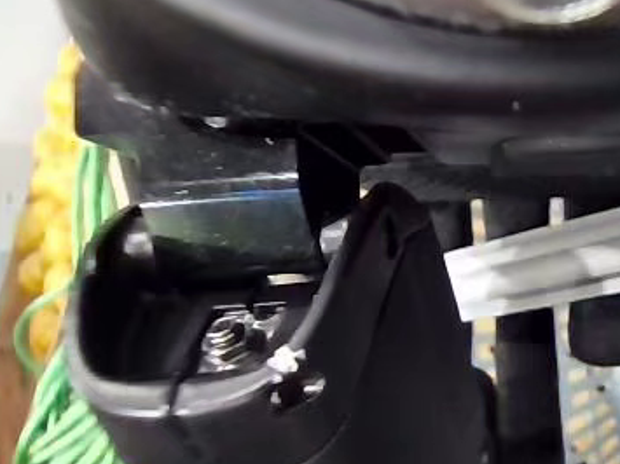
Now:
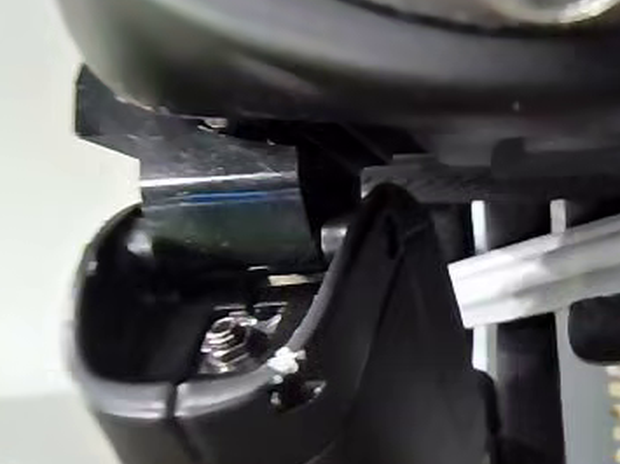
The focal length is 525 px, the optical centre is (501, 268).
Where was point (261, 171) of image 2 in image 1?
moved
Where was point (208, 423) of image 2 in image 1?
on the gripper
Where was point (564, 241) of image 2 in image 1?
moved
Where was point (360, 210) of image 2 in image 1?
on the gripper
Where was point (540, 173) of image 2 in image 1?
on the gripper
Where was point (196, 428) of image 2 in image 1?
on the gripper
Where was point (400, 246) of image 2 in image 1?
on the gripper
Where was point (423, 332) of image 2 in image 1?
on the gripper
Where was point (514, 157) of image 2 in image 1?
on the gripper
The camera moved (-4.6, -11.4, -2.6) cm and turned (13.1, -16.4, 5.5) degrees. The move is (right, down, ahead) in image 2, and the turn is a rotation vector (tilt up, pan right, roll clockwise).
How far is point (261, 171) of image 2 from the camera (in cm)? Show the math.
Match in image 1: it moved, so can't triangulate
Depth ≈ 5.5 cm
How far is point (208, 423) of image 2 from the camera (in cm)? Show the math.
Match in image 1: it moves with the camera, so can't triangulate
Depth ≈ 4.7 cm
